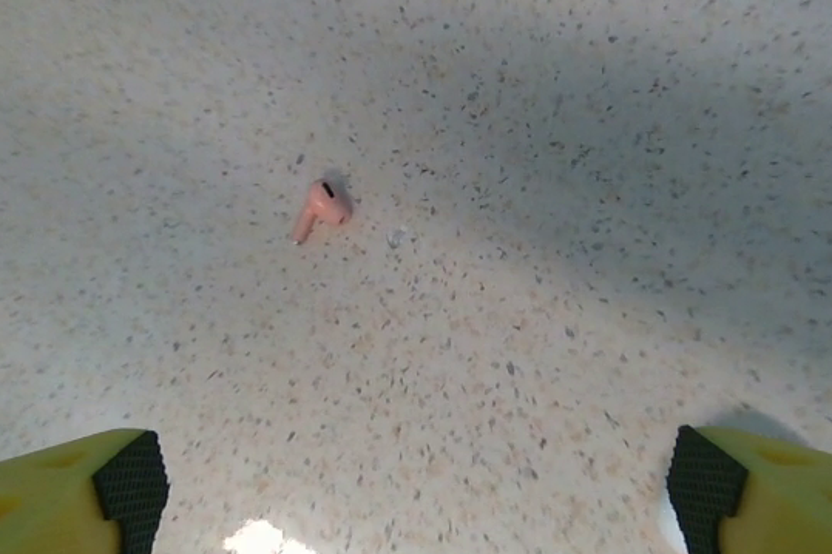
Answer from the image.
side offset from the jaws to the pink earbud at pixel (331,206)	left 35 mm
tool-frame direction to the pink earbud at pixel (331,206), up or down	down
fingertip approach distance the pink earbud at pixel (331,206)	172 mm
